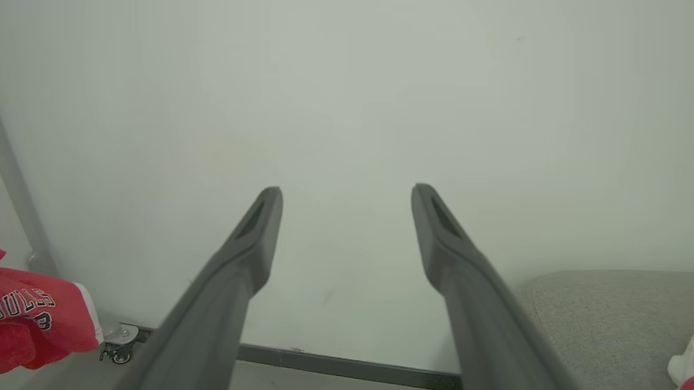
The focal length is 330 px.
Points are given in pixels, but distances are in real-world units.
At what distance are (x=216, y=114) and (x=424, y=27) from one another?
301 millimetres

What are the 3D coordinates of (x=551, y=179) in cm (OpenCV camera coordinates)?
(25.2, -1.9, 41.7)

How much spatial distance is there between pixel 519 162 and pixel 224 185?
41.8 cm

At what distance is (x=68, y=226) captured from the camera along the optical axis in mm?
612

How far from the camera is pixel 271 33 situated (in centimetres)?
40.2

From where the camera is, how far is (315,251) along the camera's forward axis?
1.749 ft

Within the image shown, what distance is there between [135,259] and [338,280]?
1.319 ft

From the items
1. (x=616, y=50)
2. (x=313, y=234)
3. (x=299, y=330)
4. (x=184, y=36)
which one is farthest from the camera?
(x=299, y=330)

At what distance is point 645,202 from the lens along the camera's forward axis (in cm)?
40.7

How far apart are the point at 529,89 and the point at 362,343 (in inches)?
18.97

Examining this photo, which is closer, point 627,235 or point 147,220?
point 627,235

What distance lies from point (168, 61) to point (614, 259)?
66.2 centimetres

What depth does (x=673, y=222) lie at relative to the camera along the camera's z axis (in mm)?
411

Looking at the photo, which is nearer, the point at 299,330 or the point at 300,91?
the point at 300,91

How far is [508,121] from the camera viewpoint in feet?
1.302

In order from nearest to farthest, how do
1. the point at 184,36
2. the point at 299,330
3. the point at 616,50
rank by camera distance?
the point at 616,50, the point at 184,36, the point at 299,330

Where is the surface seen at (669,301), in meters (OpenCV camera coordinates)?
(0.319, 0.106, 0.332)

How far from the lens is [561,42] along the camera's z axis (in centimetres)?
35.3

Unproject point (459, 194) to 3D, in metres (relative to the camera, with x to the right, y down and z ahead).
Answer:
(0.149, -0.002, 0.447)

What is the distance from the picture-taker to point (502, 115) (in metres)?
0.395

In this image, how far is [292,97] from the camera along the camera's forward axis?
0.432 metres

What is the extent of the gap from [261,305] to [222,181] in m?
0.250

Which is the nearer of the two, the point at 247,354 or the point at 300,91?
the point at 300,91
